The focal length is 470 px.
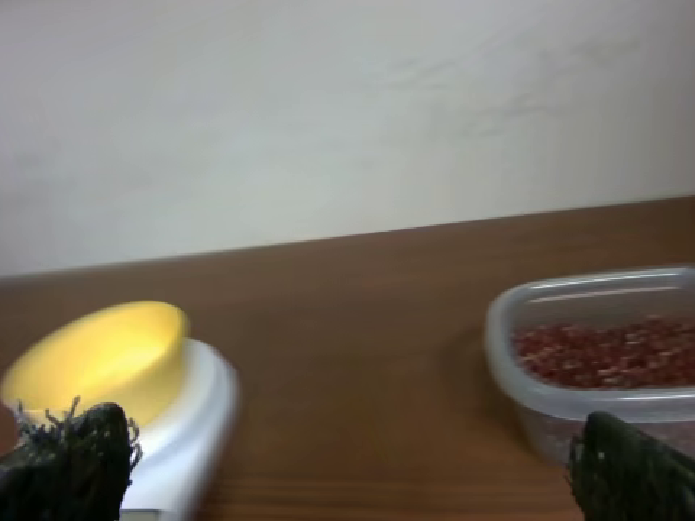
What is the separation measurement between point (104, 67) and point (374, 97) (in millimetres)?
338

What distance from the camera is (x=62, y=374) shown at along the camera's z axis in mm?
364

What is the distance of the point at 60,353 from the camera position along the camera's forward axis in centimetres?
36.6

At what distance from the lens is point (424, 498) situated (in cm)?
27.9

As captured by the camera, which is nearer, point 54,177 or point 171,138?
point 171,138

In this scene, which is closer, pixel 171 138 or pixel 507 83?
pixel 507 83

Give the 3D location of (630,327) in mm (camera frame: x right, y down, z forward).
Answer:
(191, 45, 311)

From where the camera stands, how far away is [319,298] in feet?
1.682

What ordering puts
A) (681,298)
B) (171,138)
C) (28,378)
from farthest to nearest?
(171,138), (28,378), (681,298)

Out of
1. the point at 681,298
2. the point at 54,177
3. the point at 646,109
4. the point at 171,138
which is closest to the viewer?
the point at 681,298

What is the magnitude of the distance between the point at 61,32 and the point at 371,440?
59.9 centimetres

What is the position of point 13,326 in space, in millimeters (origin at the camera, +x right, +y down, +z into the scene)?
(-420, 83, 597)

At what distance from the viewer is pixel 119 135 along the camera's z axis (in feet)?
2.053

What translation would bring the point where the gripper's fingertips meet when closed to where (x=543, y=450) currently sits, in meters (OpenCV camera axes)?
(0.115, 0.079, 0.181)

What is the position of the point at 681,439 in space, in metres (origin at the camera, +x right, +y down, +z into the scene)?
(0.171, 0.091, 0.234)

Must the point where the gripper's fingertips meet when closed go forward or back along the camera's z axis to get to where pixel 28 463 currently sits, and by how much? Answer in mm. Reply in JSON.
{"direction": "back", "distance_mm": 26}

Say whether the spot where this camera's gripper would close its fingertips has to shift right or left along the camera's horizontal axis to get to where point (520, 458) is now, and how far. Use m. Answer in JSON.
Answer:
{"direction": "right", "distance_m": 0.106}

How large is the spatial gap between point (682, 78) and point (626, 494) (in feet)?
1.933

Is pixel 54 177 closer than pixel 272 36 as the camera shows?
No

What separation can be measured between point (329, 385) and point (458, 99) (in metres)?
0.366

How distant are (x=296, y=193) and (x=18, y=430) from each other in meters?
0.390

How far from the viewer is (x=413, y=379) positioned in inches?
14.65

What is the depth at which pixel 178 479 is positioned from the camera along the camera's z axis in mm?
300

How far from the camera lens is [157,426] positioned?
0.322 metres

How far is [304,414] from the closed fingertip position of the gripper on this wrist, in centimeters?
28.1

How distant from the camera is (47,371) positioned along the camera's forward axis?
0.354 m

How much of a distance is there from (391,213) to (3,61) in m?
0.532
